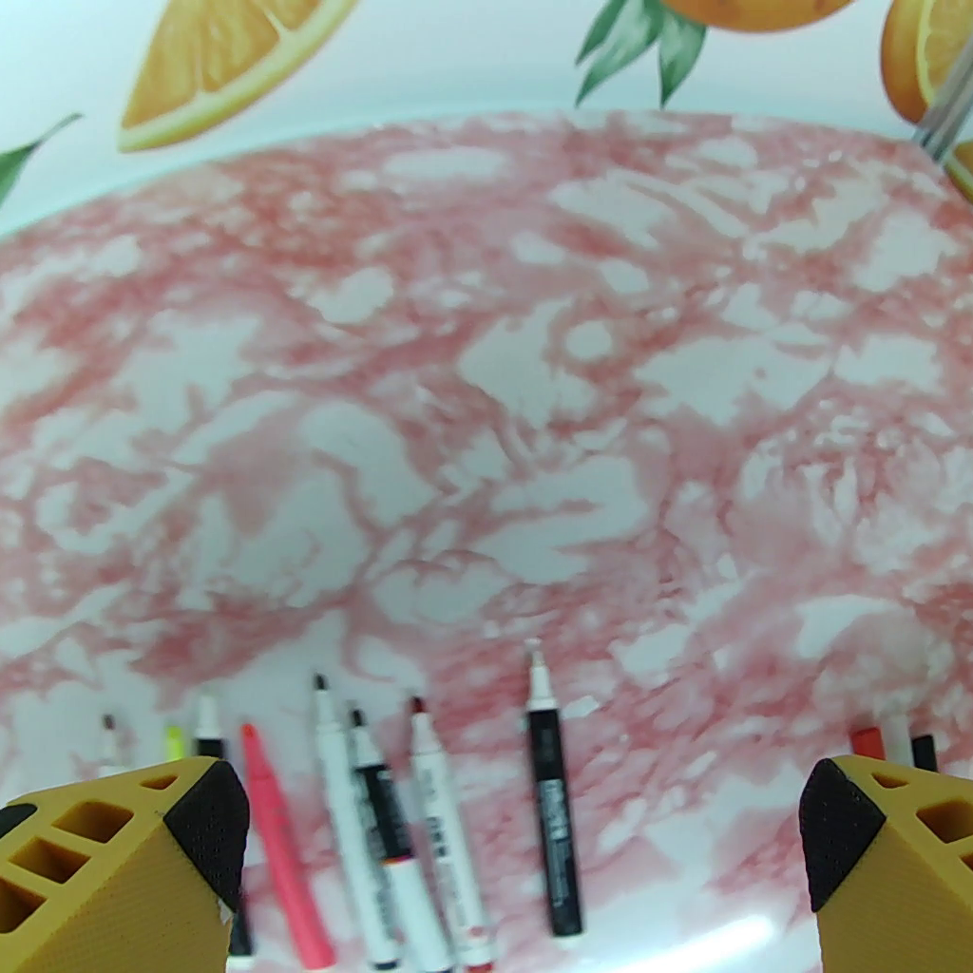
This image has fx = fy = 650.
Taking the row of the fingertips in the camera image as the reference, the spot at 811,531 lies above it.
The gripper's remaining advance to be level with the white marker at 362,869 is 7.1 cm.
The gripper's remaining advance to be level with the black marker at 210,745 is 11.0 cm.
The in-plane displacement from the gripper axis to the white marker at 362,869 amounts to 5.8 cm left and 16.3 cm down.
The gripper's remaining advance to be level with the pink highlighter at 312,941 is 4.1 cm.
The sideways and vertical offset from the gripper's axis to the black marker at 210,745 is 12.8 cm left and 13.0 cm down.
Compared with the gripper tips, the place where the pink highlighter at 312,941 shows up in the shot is lower.
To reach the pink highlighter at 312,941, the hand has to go left.
